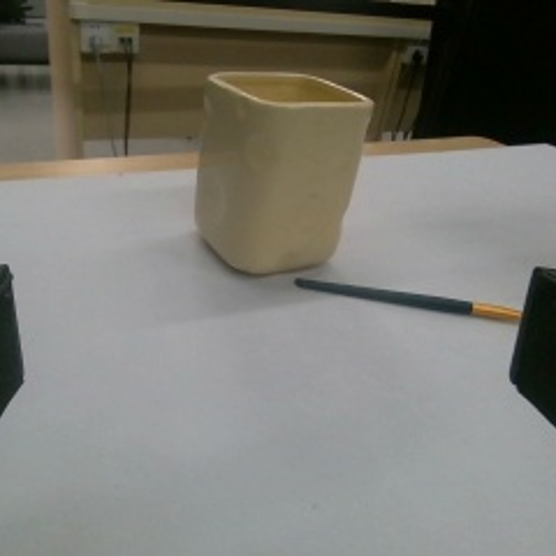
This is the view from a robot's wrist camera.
Operator: If the arm picks up the pencil at pixel 415,300 and sets it down on the cup at pixel 286,121, is its sideways motion in the image leftward?
Robot: Yes
Operator: In top-left-origin pixel coordinates, is the y of the cup at pixel 286,121 minus the y of the pencil at pixel 415,300 positive or negative?
Robot: Negative
Operator: In a mirror-image copy of this picture, where would the cup at pixel 286,121 be relative to the pencil at pixel 415,300: right or left?
Robot: Right
